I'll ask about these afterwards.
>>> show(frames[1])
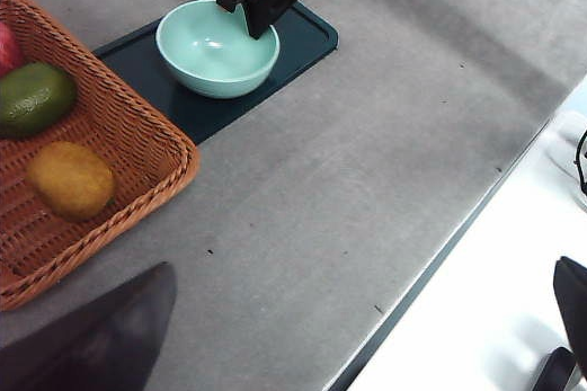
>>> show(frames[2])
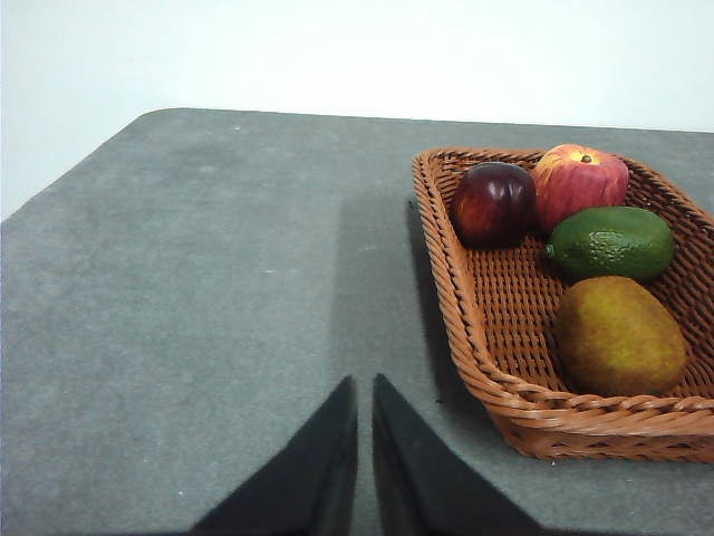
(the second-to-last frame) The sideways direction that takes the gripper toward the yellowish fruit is left.
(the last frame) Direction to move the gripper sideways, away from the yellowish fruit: left.
